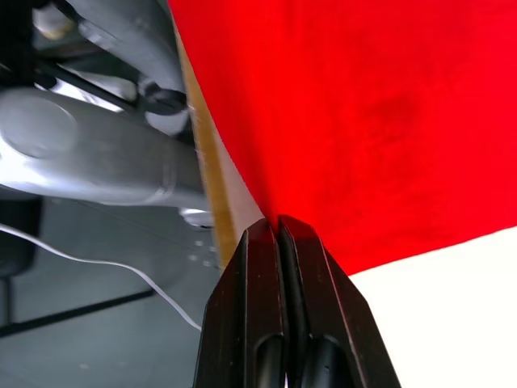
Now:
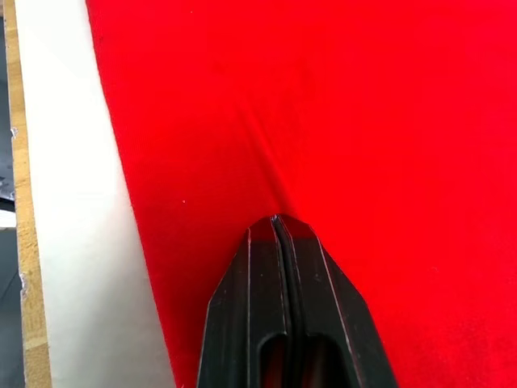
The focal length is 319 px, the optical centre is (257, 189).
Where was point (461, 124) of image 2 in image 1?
out of view
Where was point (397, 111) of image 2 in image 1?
out of view
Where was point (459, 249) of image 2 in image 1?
out of view
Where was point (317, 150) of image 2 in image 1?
out of view
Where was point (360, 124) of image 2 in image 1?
out of view
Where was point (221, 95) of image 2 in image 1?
out of view
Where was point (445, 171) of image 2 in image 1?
out of view
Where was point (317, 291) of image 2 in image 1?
on the gripper
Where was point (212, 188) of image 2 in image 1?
out of view
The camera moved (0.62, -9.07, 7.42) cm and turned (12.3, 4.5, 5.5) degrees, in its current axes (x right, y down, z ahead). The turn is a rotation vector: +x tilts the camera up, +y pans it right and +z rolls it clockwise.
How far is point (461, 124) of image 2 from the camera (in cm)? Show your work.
Same point in image 1: out of view, so can't triangulate
Estimated depth ~ 12.1 cm
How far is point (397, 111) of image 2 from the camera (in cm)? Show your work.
Same point in image 1: out of view, so can't triangulate
Estimated depth ~ 12.2 cm
